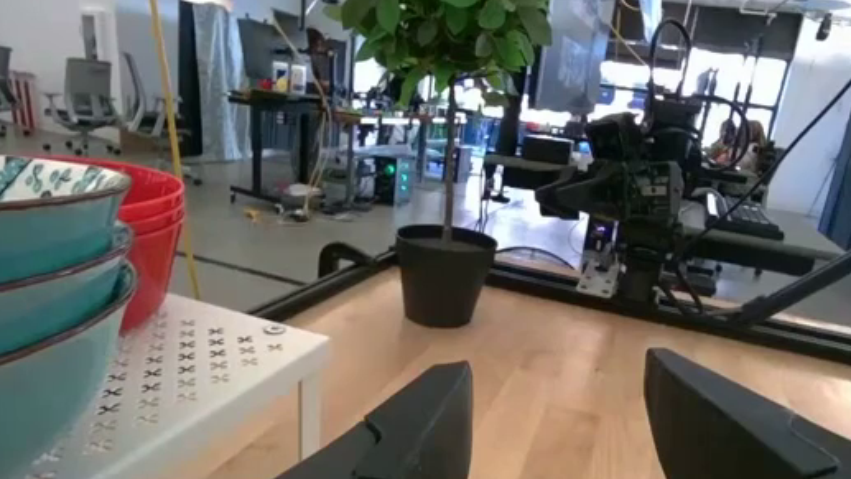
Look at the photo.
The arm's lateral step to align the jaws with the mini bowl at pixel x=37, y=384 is 12 cm left.
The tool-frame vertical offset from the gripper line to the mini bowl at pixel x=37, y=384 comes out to 1 cm down.
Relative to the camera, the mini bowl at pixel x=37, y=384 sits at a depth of 12 cm.
